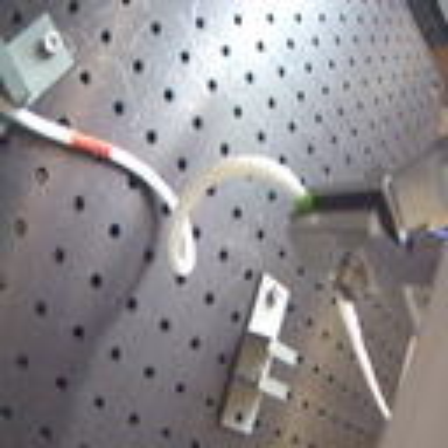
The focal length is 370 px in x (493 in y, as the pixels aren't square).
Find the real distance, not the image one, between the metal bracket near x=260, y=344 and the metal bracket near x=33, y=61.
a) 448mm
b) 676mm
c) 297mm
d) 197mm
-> d)
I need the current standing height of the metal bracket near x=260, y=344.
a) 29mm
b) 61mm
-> a)
